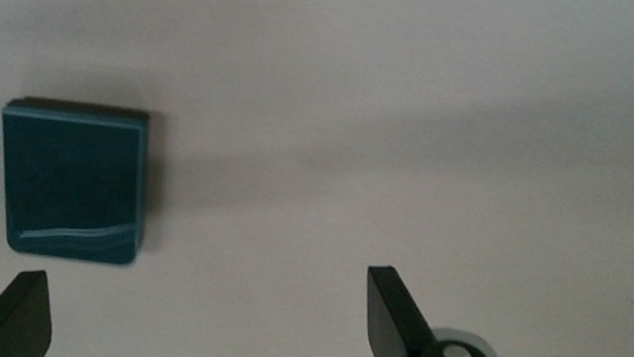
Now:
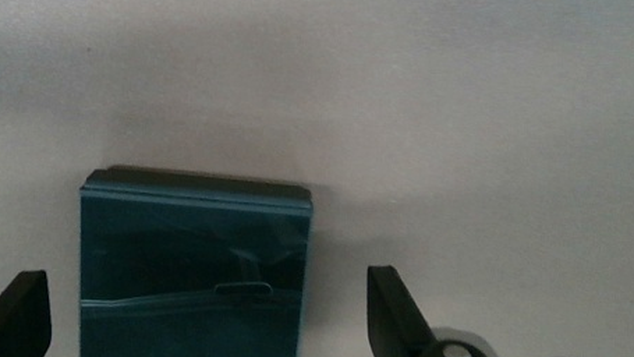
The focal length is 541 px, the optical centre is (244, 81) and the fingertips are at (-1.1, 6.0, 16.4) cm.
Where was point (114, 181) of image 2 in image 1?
[29, 107]
